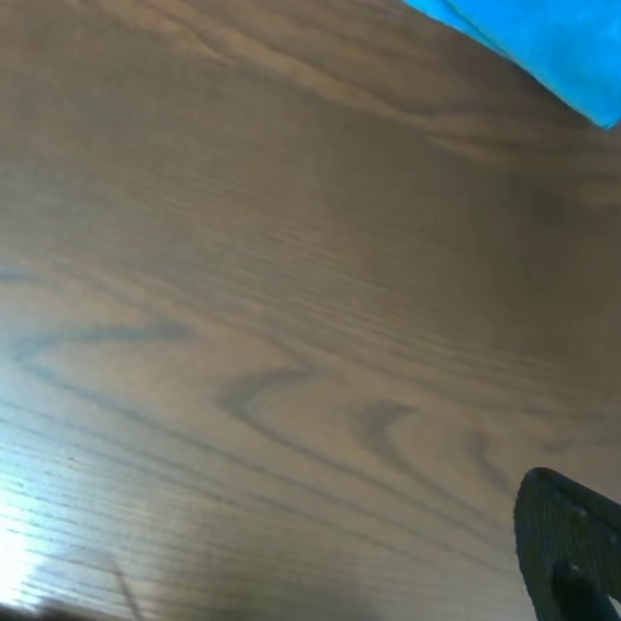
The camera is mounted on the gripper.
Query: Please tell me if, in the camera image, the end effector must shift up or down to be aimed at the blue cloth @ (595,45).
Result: Up
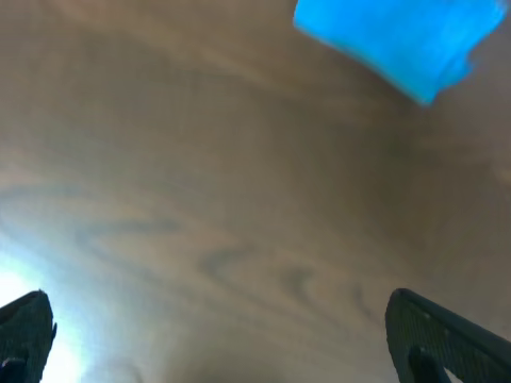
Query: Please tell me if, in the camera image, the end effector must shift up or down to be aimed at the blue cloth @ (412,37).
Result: Up
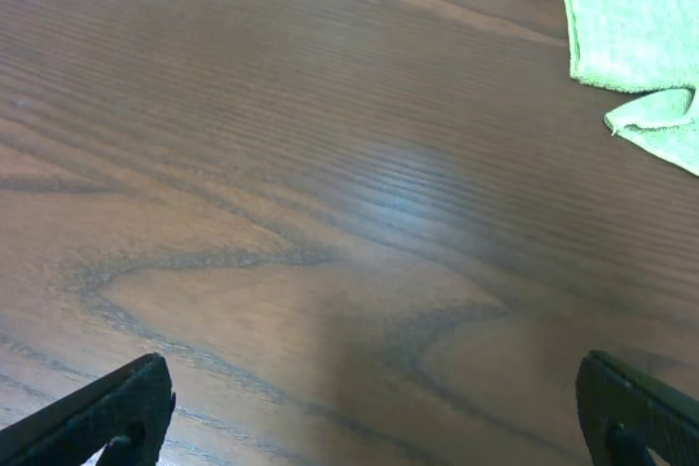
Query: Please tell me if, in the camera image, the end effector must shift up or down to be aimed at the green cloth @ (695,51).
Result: Up
